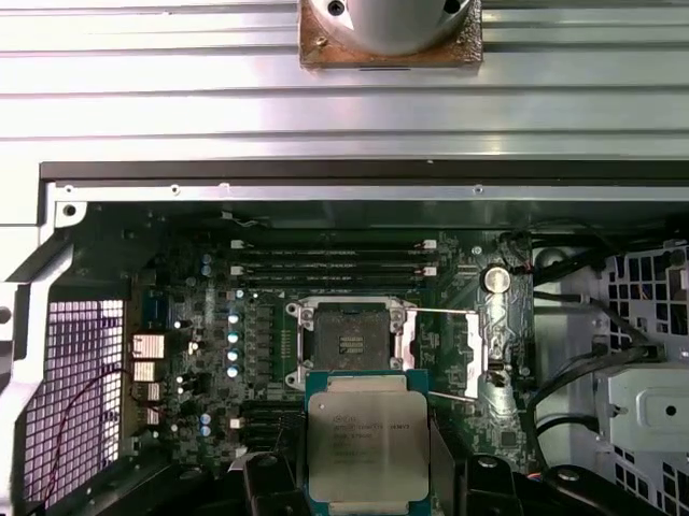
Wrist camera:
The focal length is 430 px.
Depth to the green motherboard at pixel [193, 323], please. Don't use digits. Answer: Thirty-four centimetres
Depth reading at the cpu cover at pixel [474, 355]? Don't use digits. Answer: Thirty-three centimetres
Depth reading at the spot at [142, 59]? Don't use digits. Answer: Thirty-eight centimetres
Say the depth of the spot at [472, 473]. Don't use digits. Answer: Ten centimetres
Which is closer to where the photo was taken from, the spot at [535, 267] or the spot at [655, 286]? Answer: The spot at [655, 286]
